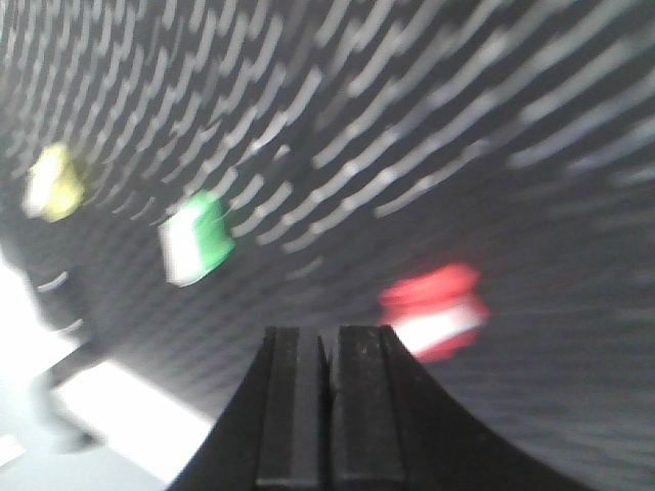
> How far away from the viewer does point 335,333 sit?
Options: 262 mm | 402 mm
262 mm
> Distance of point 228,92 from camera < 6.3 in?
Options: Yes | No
No
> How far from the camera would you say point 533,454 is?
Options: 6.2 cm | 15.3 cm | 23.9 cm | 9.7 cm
23.9 cm
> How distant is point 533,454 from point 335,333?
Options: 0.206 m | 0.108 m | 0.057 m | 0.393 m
0.108 m
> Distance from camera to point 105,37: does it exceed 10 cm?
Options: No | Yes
Yes
